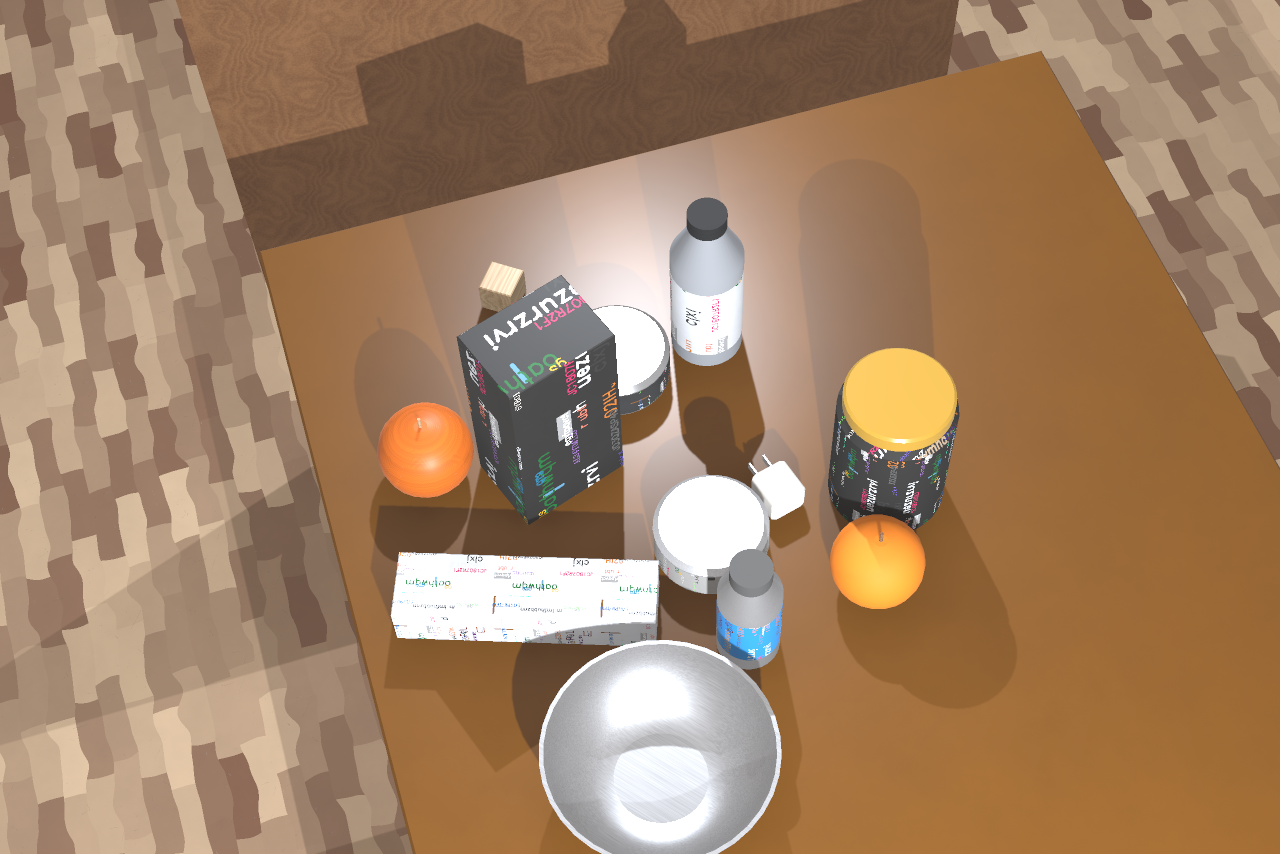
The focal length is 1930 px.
What is the depth value of the box at (544,398) (cm)? Roughly is fine. Spell it out.

one hundred thirty-two centimetres

which one is more distant the spot at pixel (607,666) or the spot at pixel (224,727)

the spot at pixel (224,727)

What's the depth to the bottle at (706,286) (cm)? Roughly is fine. Spell it out.

one hundred forty-three centimetres

When you look at this picture and think about how far things are from the camera, which would you say is nearer, the spot at pixel (1265,69) or the bowl at (660,751)?

the bowl at (660,751)

How far does the camera sit from the spot at pixel (270,706) (cm)? Roughly is fine. Spell it out.

two hundred six centimetres

Taking 400 centimetres as the threshold, is the spot at pixel (1063,180) beyond it from the camera? True or false?

false

